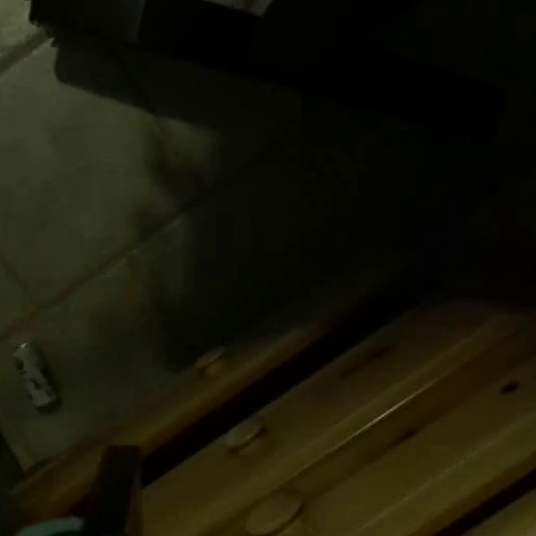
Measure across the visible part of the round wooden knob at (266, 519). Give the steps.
Real size ≈ 4.2 cm
Edge pixels: (248, 533), (297, 498)
Size in the image = sqrt((297 - 248)^2 + (533 - 498)^2) = 60 px
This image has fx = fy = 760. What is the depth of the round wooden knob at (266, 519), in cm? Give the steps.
Distance = focal length * real size / size in the image = 760 * 4.2 / 60 = 53.2 cm
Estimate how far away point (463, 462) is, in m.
0.445
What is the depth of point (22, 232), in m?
1.123
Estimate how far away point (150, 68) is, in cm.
108.4
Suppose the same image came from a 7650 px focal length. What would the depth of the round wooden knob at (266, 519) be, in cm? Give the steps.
Distance = focal length * real size / size in the image = 7650 * 4.2 / 60 = 535.5 cm
